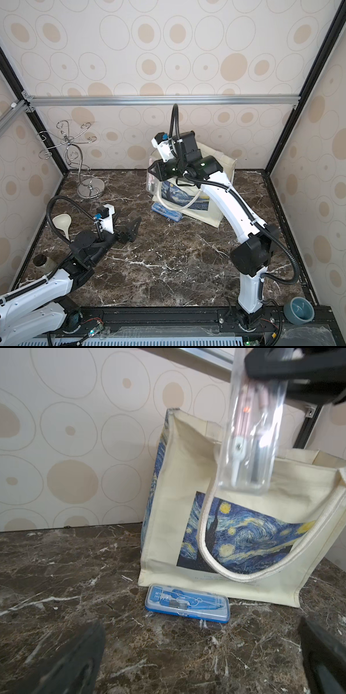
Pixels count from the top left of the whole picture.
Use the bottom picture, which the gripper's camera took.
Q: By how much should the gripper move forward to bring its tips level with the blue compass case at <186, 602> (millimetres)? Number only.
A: 194
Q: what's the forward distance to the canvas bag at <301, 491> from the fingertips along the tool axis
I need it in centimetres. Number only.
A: 21.2
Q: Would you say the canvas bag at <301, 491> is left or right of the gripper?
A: right
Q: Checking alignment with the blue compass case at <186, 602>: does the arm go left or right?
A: left
